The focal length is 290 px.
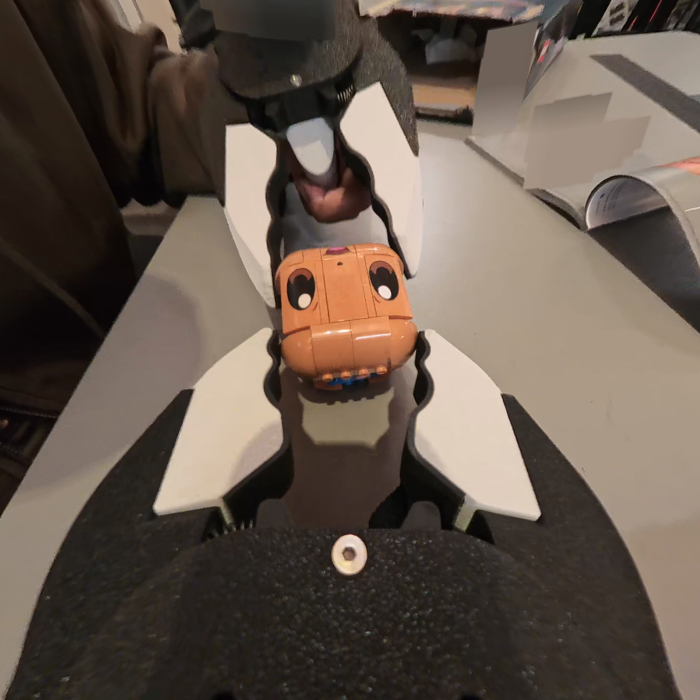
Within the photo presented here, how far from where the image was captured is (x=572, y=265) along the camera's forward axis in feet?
0.76

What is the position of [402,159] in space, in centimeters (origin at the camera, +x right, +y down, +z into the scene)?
(2.5, -9.1, 14.0)

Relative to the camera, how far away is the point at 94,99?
0.25 meters

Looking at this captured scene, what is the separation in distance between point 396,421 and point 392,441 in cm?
1.2

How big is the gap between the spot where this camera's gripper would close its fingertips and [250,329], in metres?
0.10

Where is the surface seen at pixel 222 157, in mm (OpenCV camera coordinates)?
(-65, -98, 149)

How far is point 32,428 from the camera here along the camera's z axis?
0.20m

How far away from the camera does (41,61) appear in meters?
0.20

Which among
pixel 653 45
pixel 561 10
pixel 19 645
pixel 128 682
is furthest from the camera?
pixel 653 45

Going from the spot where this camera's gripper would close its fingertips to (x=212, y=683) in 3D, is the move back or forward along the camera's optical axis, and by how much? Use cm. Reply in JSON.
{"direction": "back", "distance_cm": 10.7}

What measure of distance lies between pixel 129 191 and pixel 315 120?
25.0cm

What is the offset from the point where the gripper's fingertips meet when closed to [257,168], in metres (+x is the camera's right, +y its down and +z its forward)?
(-0.046, -0.082, 0.003)

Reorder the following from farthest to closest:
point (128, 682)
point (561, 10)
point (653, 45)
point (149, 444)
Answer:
1. point (653, 45)
2. point (561, 10)
3. point (149, 444)
4. point (128, 682)

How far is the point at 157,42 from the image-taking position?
0.858 ft

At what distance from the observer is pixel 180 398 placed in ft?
0.28

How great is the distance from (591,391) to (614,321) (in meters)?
0.06

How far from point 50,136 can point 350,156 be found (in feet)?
0.76

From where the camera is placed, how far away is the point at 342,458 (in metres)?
0.16

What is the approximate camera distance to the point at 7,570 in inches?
5.67

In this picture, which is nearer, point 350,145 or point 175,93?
point 350,145

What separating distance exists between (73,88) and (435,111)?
37.2 cm

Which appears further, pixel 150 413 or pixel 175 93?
pixel 175 93

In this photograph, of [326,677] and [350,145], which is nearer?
[326,677]

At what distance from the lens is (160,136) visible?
27.6cm

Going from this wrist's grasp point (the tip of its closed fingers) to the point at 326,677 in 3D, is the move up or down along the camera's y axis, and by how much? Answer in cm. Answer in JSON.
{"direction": "down", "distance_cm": 5.1}

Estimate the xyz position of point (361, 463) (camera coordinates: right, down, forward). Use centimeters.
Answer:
(0.6, 6.2, 16.1)

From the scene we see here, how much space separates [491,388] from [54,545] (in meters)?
0.22
